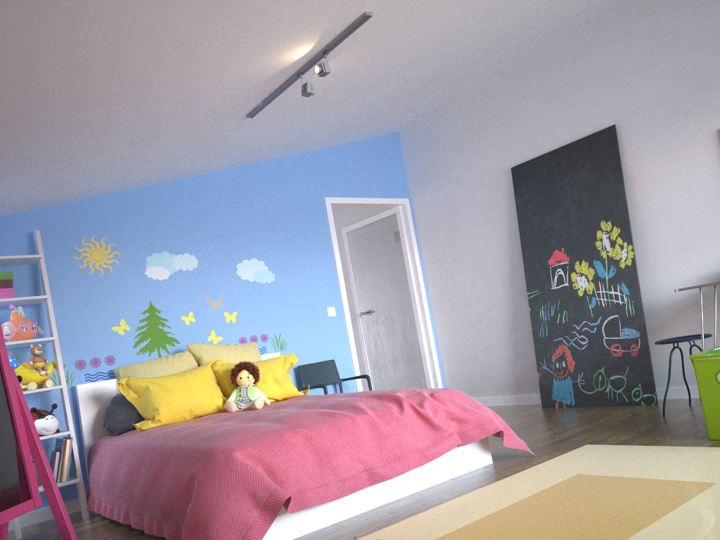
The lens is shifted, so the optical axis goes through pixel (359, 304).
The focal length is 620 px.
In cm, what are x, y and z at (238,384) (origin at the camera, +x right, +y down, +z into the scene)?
(-80, 53, 407)

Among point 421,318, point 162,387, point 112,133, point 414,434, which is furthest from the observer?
point 421,318

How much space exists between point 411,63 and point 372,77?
270mm

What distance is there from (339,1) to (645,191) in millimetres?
2803

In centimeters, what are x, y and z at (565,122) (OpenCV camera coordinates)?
(161, -142, 486)

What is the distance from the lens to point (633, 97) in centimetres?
443

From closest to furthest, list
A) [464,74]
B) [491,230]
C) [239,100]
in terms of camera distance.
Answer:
[239,100]
[464,74]
[491,230]

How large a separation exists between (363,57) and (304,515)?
97.0 inches

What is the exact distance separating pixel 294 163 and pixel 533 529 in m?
4.09

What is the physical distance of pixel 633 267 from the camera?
4402mm

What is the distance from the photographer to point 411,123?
6.12 m

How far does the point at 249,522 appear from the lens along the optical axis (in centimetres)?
235

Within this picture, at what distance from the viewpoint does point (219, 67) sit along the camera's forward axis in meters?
2.88

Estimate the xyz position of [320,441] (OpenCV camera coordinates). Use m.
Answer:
(-0.17, 0.61, 2.74)

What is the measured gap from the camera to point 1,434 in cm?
225

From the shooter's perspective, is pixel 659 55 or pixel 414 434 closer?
pixel 414 434

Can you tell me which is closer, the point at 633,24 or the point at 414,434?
the point at 414,434

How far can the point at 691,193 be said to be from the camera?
4.18m

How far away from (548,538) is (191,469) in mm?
1436

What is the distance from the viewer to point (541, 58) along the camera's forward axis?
4.98 meters

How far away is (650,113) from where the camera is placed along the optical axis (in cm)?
435

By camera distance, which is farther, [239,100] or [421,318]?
[421,318]

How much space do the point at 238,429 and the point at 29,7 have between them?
1799 mm
